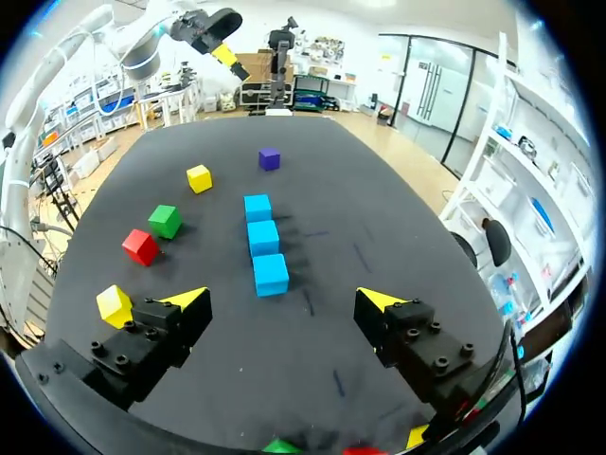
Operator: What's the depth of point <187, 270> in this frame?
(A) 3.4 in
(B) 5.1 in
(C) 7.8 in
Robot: C
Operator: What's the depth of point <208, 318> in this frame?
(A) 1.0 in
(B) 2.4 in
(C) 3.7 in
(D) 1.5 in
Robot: C
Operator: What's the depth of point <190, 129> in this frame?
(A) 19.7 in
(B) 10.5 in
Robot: A
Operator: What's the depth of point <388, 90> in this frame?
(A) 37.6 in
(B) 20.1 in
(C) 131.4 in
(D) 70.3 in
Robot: C
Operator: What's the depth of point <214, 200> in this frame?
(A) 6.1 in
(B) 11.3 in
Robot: B
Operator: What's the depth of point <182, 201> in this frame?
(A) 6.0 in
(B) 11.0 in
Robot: B
